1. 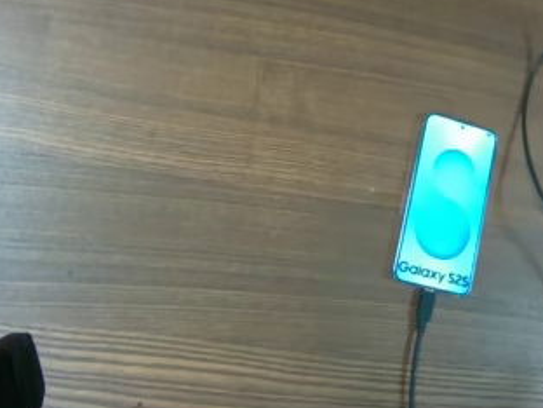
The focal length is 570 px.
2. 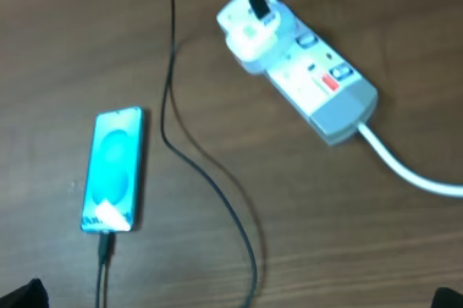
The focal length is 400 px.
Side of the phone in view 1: right.
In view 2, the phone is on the left.
